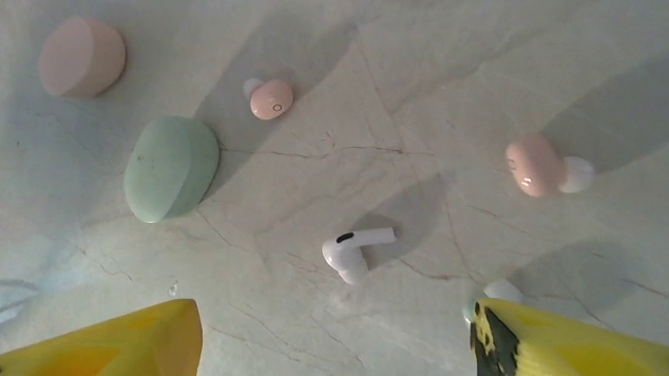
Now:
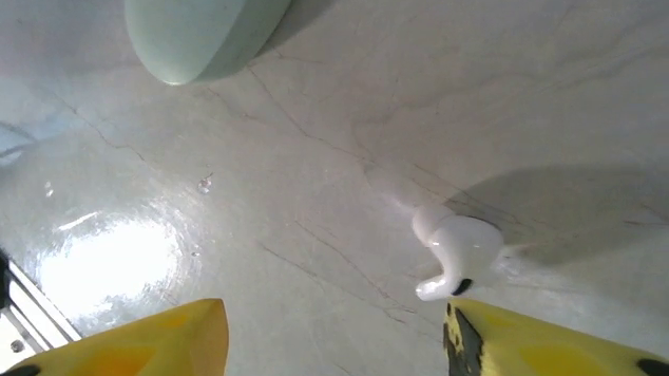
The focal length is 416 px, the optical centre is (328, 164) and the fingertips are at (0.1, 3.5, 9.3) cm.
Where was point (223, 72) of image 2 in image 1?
[180, 213]
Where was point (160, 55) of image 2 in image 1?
[143, 207]
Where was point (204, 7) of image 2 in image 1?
[166, 179]
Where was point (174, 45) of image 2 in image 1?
[151, 200]
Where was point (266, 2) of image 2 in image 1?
[199, 173]
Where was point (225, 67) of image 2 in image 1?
[180, 209]
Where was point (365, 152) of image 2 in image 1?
[262, 250]
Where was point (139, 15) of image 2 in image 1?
[132, 186]
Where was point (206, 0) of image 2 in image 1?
[167, 175]
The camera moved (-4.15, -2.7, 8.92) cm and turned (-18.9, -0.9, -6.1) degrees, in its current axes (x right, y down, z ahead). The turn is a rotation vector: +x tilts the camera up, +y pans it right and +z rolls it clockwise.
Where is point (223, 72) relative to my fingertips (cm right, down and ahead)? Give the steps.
Same point in image 1: (180, 213)
Lens distortion: small
Without the rotation = (180, 213) rotated by (18.9, 0.9, 6.1) degrees = (187, 58)
Parallax in x = 187 - 223 = -36 px
Pixels from centre = 187 - 328 = -141 px
Depth = (focal length · move right - pixels from centre · move ahead) / parallax = (416 · (-4.15) - (-141) · 8.92) / (-36) = (-1726.4 - (-1257.72)) / (-36) = -468.68 / (-36) = 13.0 cm
Right of the camera = (x - centre x) · depth / focal length = (223 - 328) · 13.0 / 416 = -3.3 cm
Down from the camera = (y - centre y) · depth / focal length = (72 - 164) · 13.0 / 416 = -2.9 cm
Offset = (right, down, depth) - fingertips = (-3.3, -2.9, 13.0) - (0.1, 3.5, 9.3) = (-3.4, -6.4, 3.7) cm
If I closed now, would that point be between the fingertips? no
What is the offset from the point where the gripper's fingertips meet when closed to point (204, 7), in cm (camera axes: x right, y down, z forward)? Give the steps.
Same point in image 1: (166, 179)
Lens distortion: small
Without the rotation = (166, 179) rotated by (18.9, 0.9, 6.1) degrees = (172, 20)
Parallax in x = 172 - 204 = -32 px
Pixels from centre = 172 - 328 = -156 px
Depth = (focal length · move right - pixels from centre · move ahead) / parallax = (416 · (-4.15) - (-156) · 8.92) / (-32) = (-1726.4 - (-1391.52)) / (-32) = -334.88 / (-32) = 10.5 cm
Right of the camera = (x - centre x) · depth / focal length = (204 - 328) · 10.5 / 416 = -3.1 cm
Down from the camera = (y - centre y) · depth / focal length = (7 - 164) · 10.5 / 416 = -4.0 cm
Offset = (right, down, depth) - fingertips = (-3.1, -4.0, 10.5) - (0.1, 3.5, 9.3) = (-3.2, -7.5, 1.2) cm
If I closed now, would that point be between the fingertips? no
